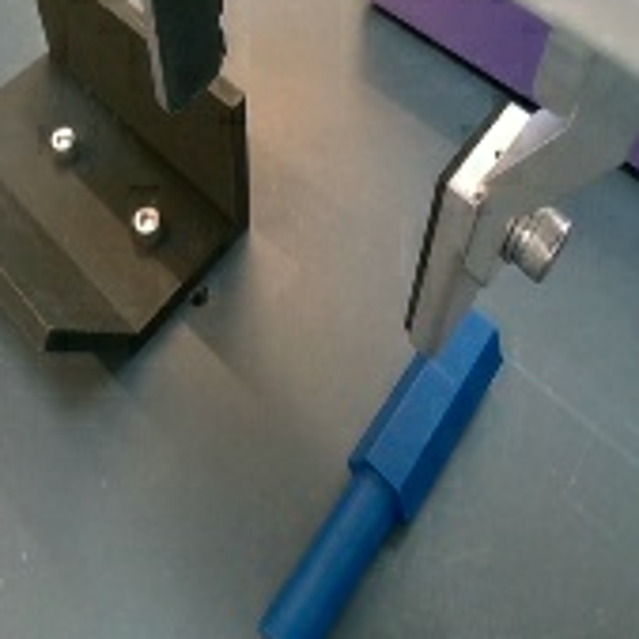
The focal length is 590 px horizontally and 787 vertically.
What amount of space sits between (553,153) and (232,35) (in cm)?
21.8

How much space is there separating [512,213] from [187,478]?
121 millimetres

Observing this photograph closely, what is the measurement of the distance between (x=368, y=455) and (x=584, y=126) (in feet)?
0.323

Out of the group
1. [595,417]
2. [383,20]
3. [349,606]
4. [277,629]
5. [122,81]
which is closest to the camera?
[277,629]

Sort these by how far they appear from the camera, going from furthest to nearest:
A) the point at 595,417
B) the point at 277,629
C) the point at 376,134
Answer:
the point at 376,134
the point at 595,417
the point at 277,629

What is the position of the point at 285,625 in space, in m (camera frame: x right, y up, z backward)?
(-0.009, -0.059, -0.151)

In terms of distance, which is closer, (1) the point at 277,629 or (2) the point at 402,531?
(1) the point at 277,629

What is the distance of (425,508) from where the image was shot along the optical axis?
0.608ft

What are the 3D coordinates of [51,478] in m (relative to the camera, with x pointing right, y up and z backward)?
(-0.085, -0.038, -0.180)

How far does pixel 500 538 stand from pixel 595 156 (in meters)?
0.116

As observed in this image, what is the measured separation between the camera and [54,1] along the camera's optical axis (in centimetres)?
23.0

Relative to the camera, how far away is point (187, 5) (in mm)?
158

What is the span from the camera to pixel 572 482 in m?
0.192

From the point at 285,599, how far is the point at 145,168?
0.139m

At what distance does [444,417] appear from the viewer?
17.7 cm

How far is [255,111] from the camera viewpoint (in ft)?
0.842

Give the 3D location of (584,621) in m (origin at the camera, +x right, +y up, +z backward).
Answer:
(0.075, -0.064, -0.175)

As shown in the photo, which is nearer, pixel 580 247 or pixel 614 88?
pixel 614 88

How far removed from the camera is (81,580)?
16.8cm

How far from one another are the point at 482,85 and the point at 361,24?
0.062 metres

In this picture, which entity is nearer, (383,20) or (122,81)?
(122,81)

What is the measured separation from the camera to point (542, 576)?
179mm

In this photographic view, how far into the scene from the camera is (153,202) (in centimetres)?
22.2
